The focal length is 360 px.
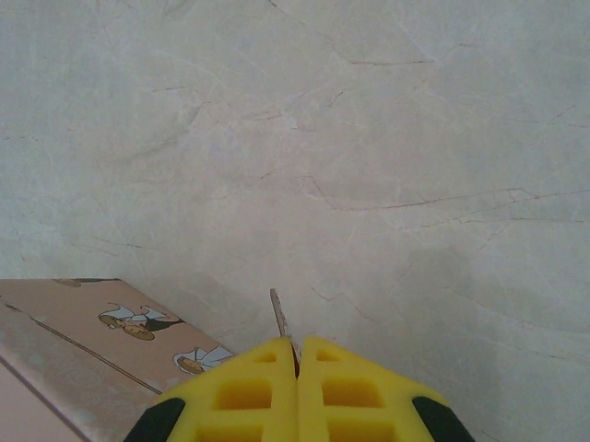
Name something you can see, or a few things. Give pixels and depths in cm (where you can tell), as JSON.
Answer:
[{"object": "key", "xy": [279, 318]}, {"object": "tin", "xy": [74, 336], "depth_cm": 12.2}]

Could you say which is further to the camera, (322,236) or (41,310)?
(322,236)

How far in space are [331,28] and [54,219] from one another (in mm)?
195

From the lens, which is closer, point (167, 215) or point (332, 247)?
point (332, 247)

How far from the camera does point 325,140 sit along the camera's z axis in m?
0.167

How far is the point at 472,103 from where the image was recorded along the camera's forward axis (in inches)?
5.80

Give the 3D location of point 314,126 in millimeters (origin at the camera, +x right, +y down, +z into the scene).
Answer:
(11, -45, 170)

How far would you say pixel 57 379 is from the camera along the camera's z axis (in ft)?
0.324

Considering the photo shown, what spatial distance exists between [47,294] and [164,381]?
64 millimetres

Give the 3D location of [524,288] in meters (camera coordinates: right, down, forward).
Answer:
(0.086, 0.025, 0.133)

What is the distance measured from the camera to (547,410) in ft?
0.412

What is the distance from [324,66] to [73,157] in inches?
6.43

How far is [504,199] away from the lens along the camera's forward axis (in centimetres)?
13.9

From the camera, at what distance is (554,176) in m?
0.134

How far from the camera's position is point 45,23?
250mm

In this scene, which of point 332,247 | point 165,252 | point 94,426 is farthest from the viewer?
point 165,252

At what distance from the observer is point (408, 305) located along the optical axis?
146 millimetres

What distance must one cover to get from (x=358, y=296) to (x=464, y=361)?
0.046 m
